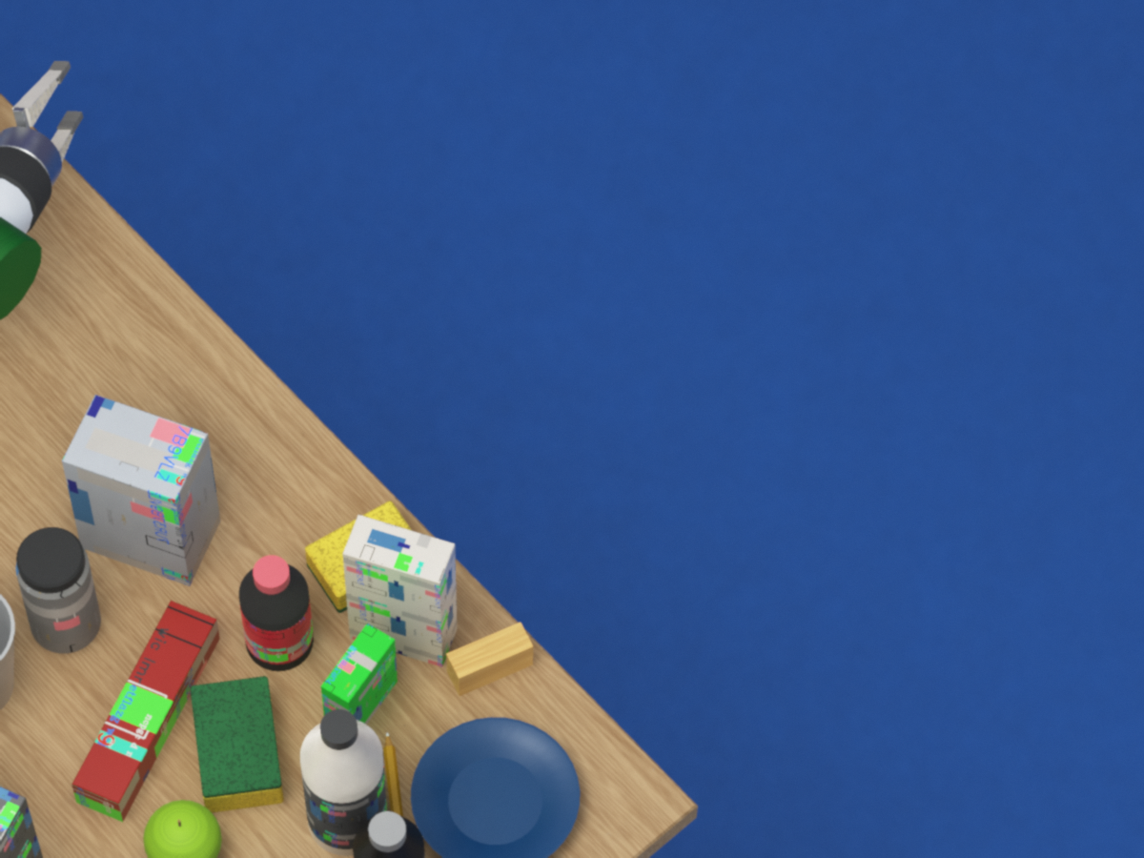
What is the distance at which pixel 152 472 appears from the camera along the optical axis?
317.9 centimetres

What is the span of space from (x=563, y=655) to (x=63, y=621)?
1050mm

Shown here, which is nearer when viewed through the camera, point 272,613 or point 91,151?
point 272,613

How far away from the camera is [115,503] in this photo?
10.560 feet

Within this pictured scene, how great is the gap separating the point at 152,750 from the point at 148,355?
39.7 cm

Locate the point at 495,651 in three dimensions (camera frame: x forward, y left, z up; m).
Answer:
(3.248, 0.065, -0.189)

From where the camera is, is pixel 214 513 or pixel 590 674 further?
pixel 590 674

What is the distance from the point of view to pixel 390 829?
3.069 m

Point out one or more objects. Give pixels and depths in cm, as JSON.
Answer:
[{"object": "pencil", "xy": [392, 777], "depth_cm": 322.3}, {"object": "box", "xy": [401, 588], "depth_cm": 316.7}]

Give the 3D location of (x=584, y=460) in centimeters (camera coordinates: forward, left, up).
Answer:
(429.0, -1.4, -3.6)

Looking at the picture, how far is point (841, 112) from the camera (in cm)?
451.4

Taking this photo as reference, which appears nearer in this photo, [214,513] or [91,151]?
[214,513]

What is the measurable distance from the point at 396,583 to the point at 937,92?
1575 mm

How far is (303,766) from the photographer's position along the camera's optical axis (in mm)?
3087

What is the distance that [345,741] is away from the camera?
3037 millimetres

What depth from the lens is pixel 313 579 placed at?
10.889ft

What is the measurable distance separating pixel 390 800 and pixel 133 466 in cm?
35.4

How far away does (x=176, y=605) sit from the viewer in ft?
10.693
